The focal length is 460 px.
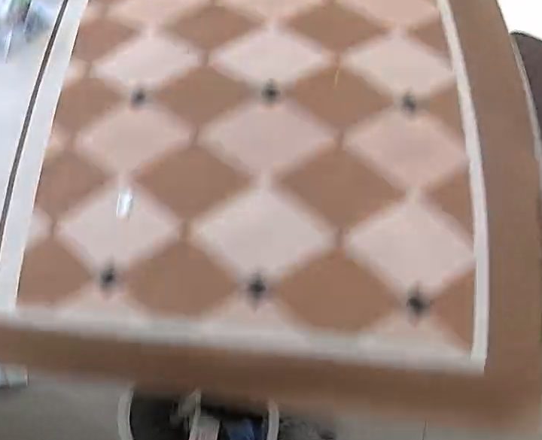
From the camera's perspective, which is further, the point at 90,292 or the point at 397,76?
the point at 397,76

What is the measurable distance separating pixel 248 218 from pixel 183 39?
14.9 cm

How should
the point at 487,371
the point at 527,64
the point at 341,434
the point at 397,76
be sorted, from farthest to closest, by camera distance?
the point at 341,434
the point at 527,64
the point at 397,76
the point at 487,371

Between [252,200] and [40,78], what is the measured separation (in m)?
0.198

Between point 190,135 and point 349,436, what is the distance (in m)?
0.772

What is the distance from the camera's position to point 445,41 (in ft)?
1.013

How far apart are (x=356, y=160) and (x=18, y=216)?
221 mm

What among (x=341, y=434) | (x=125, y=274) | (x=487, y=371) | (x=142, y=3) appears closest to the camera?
(x=487, y=371)

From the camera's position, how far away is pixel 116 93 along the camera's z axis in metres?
0.308

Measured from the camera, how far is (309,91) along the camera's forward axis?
0.297m

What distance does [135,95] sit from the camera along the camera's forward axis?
1.003 ft

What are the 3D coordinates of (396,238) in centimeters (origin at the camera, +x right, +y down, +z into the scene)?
(7.2, 0.8, 26.1)

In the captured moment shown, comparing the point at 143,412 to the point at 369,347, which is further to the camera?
the point at 143,412

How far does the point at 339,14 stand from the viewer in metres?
0.323

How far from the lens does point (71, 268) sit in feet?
0.878

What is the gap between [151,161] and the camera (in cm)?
28.7

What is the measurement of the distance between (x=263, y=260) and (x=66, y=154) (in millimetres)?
153

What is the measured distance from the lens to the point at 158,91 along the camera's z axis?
1.002 feet

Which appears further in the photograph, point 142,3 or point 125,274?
point 142,3

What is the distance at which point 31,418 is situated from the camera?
35.78 inches

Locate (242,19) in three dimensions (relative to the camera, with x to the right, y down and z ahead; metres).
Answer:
(-0.014, -0.150, 0.325)

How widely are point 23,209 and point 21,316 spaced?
0.244 feet

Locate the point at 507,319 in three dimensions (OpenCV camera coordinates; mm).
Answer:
(139, 47, 242)
